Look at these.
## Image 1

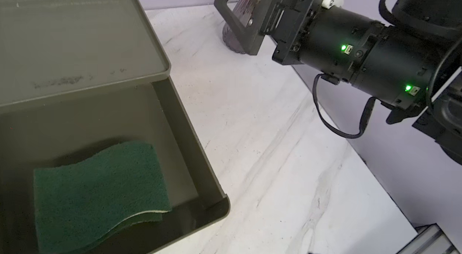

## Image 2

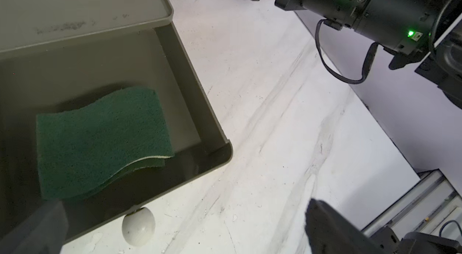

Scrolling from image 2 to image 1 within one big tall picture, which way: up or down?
Up
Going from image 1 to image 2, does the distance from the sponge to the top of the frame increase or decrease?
Decrease
